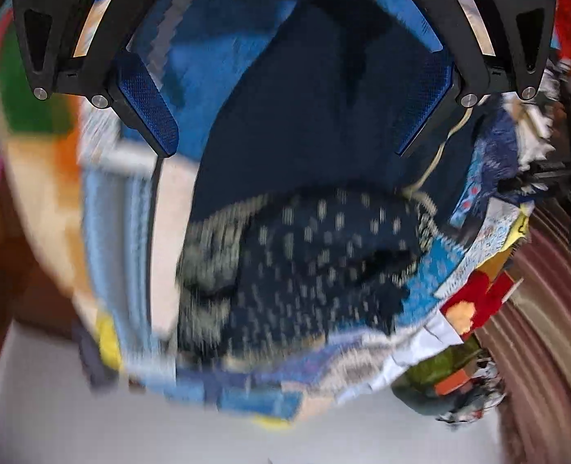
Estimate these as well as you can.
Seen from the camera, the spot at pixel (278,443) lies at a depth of 43.0 inches.
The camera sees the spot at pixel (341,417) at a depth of 50.8 inches.
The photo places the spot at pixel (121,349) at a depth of 15.5 inches.
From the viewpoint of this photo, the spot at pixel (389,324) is 19.2 inches away.
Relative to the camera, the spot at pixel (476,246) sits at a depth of 15.4 inches.
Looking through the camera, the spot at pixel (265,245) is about 9.9 inches away.
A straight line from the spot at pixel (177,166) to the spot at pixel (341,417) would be 68.4 inches long.
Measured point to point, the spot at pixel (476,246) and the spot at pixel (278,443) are 58.1 inches apart.
